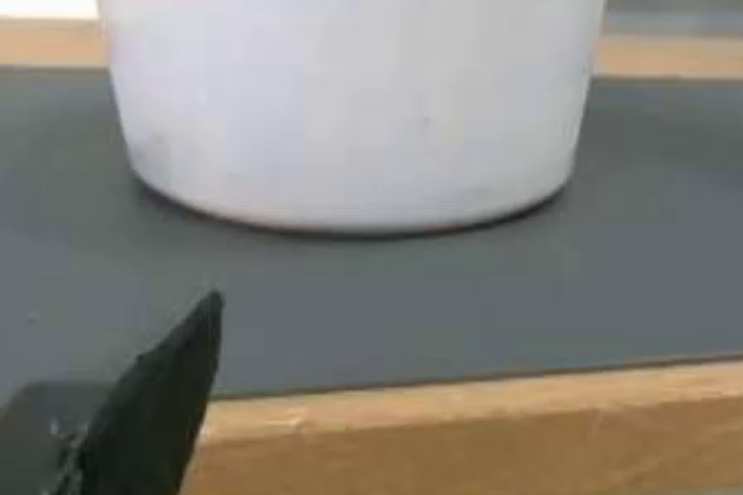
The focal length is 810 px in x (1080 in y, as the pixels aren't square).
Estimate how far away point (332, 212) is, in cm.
28.6
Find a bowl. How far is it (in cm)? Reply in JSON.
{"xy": [340, 27], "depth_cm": 25.7}
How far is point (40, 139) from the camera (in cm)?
38.2
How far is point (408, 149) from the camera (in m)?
0.282
